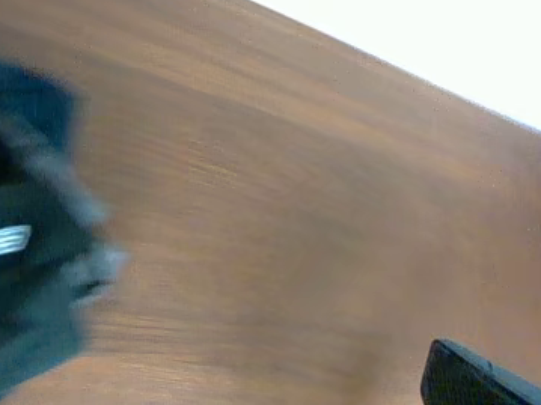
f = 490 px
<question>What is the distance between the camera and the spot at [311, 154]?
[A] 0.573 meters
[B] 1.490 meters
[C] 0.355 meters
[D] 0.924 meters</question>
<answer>[A] 0.573 meters</answer>
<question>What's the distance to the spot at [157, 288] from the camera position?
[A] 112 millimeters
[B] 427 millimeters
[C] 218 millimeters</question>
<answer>[B] 427 millimeters</answer>
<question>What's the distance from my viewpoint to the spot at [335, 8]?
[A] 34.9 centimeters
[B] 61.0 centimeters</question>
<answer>[B] 61.0 centimeters</answer>
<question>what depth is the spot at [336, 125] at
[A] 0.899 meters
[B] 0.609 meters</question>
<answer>[B] 0.609 meters</answer>
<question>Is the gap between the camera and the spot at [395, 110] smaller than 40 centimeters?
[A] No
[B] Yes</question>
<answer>[A] No</answer>
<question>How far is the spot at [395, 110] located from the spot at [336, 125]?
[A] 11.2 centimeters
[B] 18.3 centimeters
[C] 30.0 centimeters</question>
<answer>[A] 11.2 centimeters</answer>
